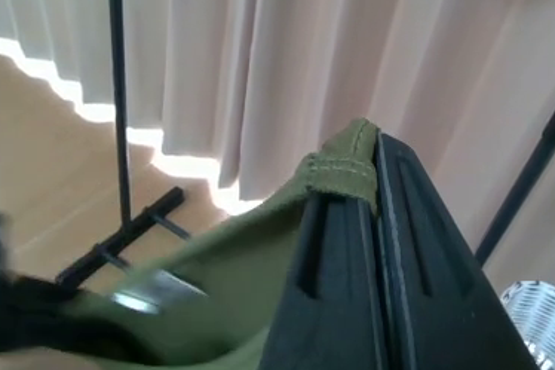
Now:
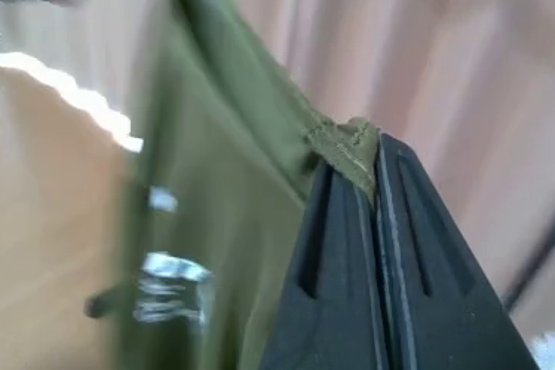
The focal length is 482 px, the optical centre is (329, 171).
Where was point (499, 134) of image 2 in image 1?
[472, 78]
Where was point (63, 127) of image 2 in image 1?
[19, 97]
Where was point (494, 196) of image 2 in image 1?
[470, 143]
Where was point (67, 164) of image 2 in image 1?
[27, 136]
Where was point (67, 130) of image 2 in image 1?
[24, 100]
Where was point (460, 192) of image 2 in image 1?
[435, 141]
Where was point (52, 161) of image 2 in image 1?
[11, 134]
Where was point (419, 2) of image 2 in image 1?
out of view
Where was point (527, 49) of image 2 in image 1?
out of view
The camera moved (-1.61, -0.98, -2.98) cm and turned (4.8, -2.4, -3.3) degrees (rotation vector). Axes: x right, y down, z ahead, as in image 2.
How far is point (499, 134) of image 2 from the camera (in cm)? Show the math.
Same point in image 1: (472, 78)
Lens distortion: small
Corrected for the turn = (472, 78) rotated by (-4.8, 2.4, 3.3) degrees = (496, 127)
Parallax in y = 127 - 134 = -7 px, too small to triangulate
Depth: about 90.3 cm
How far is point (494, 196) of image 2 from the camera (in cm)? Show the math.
Same point in image 1: (470, 143)
Lens distortion: small
Corrected for the turn = (470, 143) rotated by (-4.8, 2.4, 3.3) degrees = (492, 192)
Parallax in y = 192 - 196 = -4 px, too small to triangulate
Depth: about 97.7 cm
